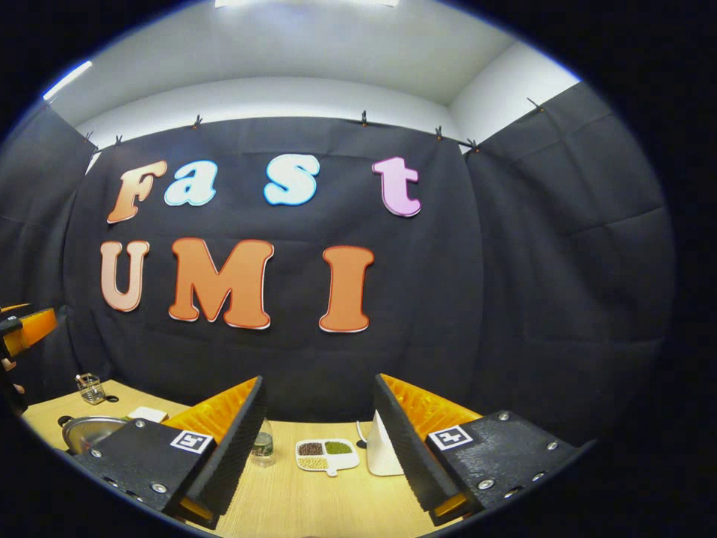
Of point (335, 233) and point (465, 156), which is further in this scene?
point (465, 156)

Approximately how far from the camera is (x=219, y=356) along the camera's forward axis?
0.611m

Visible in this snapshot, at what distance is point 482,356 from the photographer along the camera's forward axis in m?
0.754

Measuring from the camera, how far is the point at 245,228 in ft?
2.225

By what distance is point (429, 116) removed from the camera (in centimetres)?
182.1

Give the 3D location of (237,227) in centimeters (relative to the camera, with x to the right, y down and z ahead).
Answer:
(-37.8, -15.3, 67.2)

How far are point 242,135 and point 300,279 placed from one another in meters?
0.700

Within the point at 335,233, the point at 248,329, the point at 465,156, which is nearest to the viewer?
the point at 248,329

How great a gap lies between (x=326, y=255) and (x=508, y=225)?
71.5cm

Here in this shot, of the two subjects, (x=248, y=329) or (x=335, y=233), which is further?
(x=335, y=233)

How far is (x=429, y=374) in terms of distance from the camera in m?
0.755

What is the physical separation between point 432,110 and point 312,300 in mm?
2487

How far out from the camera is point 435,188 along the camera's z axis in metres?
0.882

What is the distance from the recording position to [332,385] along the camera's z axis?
0.684 meters

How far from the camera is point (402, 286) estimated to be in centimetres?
77.9

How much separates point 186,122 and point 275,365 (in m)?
1.374

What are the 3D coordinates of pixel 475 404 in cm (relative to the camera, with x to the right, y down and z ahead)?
(47.6, 56.5, 68.9)

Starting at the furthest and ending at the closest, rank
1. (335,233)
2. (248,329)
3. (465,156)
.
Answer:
(465,156) → (335,233) → (248,329)

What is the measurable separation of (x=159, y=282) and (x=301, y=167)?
0.670 metres

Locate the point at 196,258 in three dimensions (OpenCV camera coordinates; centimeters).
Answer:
(-50.1, -4.3, 62.0)

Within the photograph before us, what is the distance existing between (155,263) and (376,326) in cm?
77.9

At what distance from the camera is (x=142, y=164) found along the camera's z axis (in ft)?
1.958

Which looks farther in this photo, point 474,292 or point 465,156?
point 465,156
